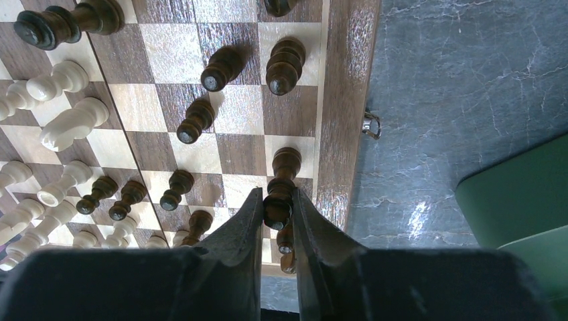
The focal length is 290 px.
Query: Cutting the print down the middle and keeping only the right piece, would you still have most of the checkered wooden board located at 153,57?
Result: no
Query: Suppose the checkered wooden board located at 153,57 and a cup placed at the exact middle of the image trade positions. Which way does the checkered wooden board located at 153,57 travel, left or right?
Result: right
